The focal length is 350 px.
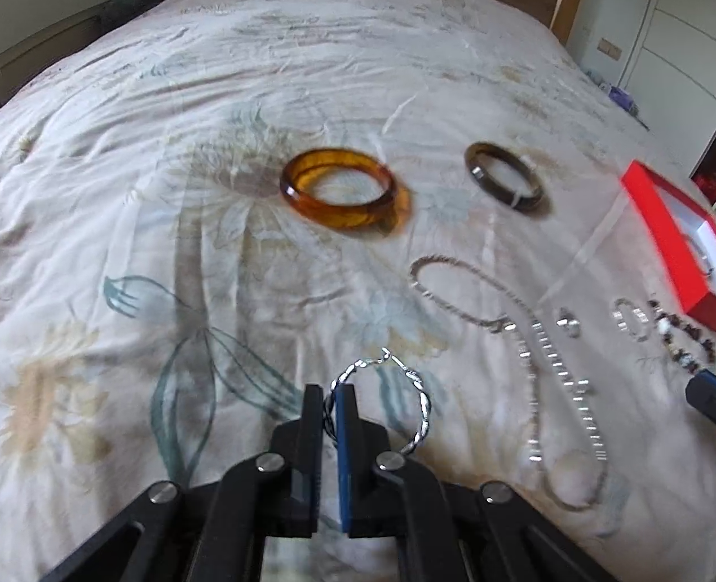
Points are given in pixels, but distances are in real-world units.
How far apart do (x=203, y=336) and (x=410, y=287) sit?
0.105 meters

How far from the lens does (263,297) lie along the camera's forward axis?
6.08 inches

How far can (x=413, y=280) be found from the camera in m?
0.183

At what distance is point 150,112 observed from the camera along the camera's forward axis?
0.252m

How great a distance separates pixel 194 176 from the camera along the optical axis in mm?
190

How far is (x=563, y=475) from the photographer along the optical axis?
118 millimetres

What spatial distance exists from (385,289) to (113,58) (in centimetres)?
67.9

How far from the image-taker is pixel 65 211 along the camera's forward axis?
177mm

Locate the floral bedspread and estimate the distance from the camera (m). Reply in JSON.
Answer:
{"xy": [81, 261], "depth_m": 0.149}

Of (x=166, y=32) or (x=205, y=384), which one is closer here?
(x=205, y=384)

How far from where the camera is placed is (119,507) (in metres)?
0.078

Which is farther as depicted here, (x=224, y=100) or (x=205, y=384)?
(x=224, y=100)

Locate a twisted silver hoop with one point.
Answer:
[380,404]

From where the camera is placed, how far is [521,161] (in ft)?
0.887

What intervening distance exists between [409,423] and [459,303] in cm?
7.3

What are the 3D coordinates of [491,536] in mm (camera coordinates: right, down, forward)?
(27, 47, 51)

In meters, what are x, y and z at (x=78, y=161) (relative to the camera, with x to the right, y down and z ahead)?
(-0.238, -0.117, 0.212)

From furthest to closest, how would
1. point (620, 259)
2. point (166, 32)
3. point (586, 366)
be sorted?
point (166, 32) → point (620, 259) → point (586, 366)

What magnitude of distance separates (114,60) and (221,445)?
68.6cm
